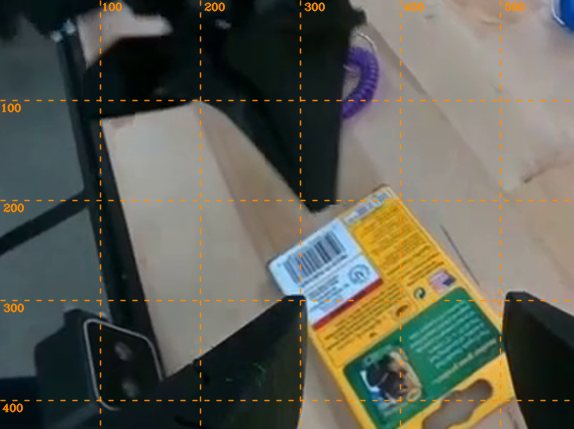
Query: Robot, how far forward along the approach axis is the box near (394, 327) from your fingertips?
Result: 10.5 centimetres
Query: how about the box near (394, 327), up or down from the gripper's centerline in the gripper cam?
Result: Down
